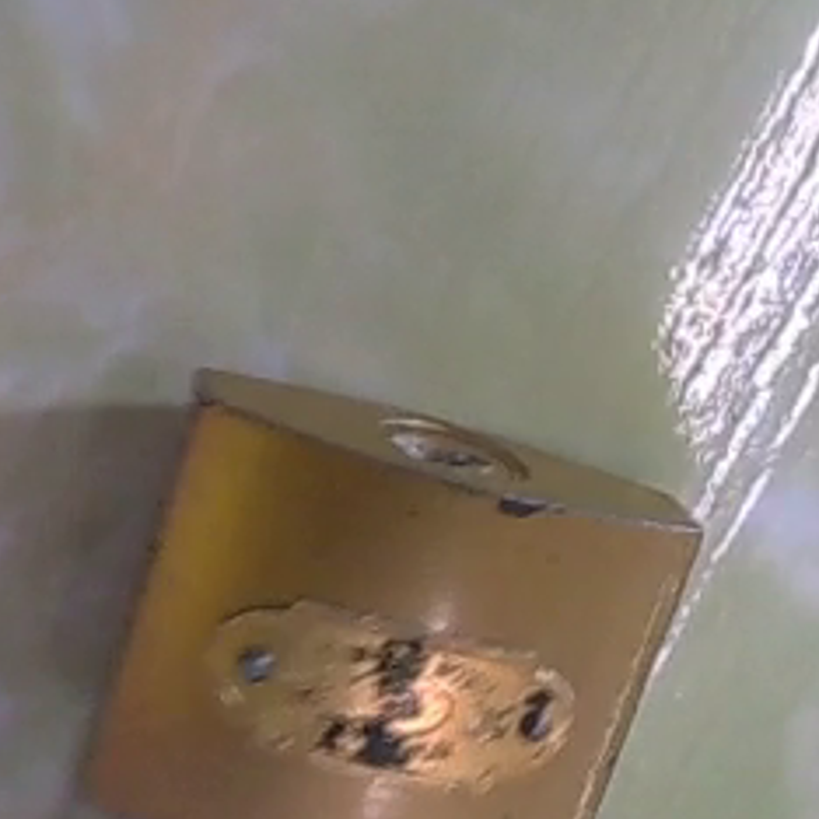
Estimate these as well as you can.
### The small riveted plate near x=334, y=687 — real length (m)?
0.032 meters

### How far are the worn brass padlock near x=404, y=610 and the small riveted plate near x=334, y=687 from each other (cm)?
0.9 centimeters

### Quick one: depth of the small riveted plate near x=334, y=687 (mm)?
118 millimeters

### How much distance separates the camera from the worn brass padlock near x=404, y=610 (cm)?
11.7 centimeters

